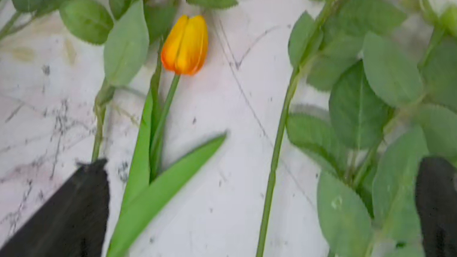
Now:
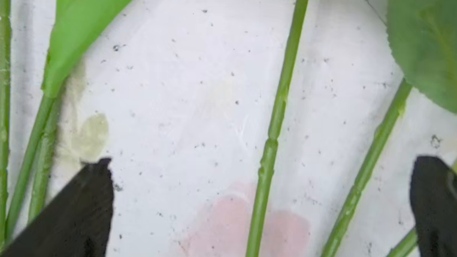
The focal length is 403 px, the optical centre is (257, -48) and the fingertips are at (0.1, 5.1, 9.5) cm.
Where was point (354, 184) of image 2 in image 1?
out of view
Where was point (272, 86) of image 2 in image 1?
out of view
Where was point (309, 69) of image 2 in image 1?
[275, 251]
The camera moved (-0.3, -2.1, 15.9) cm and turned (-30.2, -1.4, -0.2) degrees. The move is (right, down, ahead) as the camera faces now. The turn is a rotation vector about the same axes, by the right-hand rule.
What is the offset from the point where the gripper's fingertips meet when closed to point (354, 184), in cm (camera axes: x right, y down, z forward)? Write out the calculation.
Same point in image 1: out of view, so can't triangulate
Depth ~ 16.1 cm
Right of the camera ~ 3.9 cm
Down from the camera ~ 8.6 cm
From the fingertips = (right, down, depth) - fingertips = (3.9, 8.6, 16.1) - (0.1, 5.1, 9.5) = (3.8, 3.5, 6.6) cm
Between the fingers? no
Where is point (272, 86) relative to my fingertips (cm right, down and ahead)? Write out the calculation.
Same point in image 1: out of view, so can't triangulate
Depth ~ 17.5 cm
Right of the camera ~ 0.6 cm
Down from the camera ~ 5.4 cm
From the fingertips = (right, down, depth) - fingertips = (0.6, 5.4, 17.5) - (0.1, 5.1, 9.5) = (0.5, 0.3, 8.0) cm
Between the fingers? no
